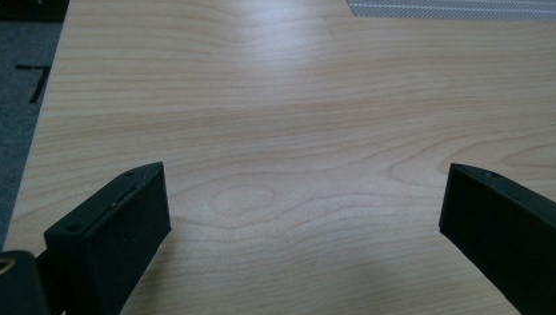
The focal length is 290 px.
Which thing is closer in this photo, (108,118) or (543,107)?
(108,118)

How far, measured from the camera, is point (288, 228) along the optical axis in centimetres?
11.5

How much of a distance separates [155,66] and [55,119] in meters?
0.05

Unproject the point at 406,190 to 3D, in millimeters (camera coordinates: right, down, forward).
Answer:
(59, 15, 132)

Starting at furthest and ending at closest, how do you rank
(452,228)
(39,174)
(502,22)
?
(502,22), (39,174), (452,228)

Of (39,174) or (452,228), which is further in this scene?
(39,174)

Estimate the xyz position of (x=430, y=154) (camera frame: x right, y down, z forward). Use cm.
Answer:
(7.7, -0.2, 14.5)

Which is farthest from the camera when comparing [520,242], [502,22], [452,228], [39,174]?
[502,22]

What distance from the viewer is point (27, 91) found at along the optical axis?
31.55 inches

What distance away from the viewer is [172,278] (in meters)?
0.10

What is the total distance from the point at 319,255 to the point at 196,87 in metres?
0.10

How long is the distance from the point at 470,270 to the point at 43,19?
1.28m

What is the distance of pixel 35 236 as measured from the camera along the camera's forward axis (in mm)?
100

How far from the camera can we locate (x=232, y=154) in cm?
12.8

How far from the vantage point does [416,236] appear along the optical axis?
12.1 cm

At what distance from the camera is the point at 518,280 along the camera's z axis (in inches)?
2.60

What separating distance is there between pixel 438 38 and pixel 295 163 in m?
0.15

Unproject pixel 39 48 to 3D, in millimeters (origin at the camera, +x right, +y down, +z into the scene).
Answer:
(-743, -339, 889)

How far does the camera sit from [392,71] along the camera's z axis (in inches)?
6.85

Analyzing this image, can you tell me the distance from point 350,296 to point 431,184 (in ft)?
0.22

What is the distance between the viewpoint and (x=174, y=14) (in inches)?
6.69

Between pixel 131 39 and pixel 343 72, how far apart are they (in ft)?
0.39
